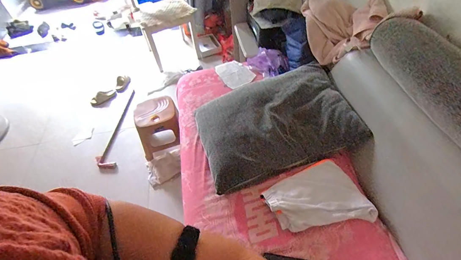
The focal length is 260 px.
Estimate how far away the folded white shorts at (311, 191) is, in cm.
90.3
